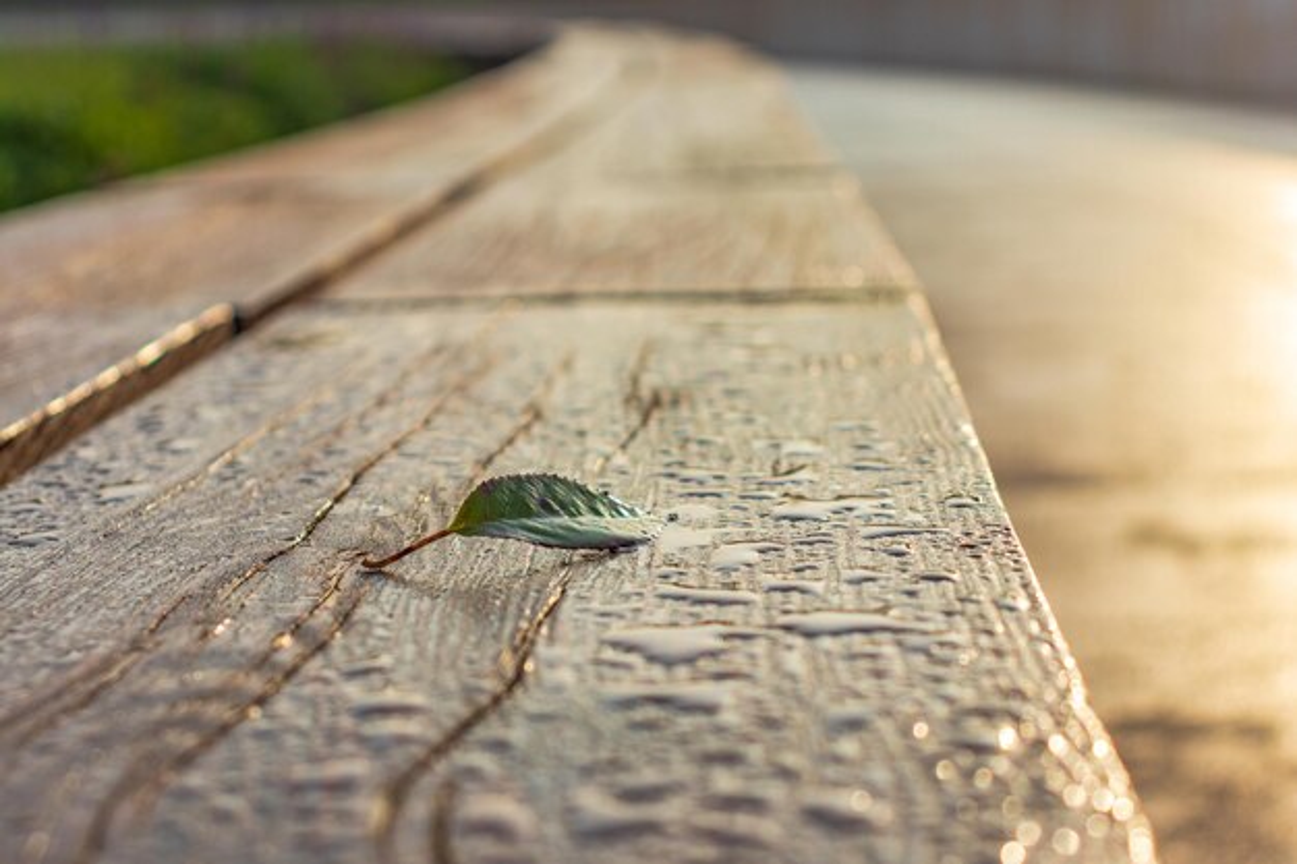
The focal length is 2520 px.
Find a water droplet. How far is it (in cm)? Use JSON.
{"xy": [848, 624], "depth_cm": 33.7}
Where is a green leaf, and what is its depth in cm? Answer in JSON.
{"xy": [543, 516], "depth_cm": 37.4}
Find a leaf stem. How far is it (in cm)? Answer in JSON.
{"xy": [405, 550], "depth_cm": 36.7}
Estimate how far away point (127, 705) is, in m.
0.320
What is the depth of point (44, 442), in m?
0.469
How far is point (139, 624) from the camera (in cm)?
34.7
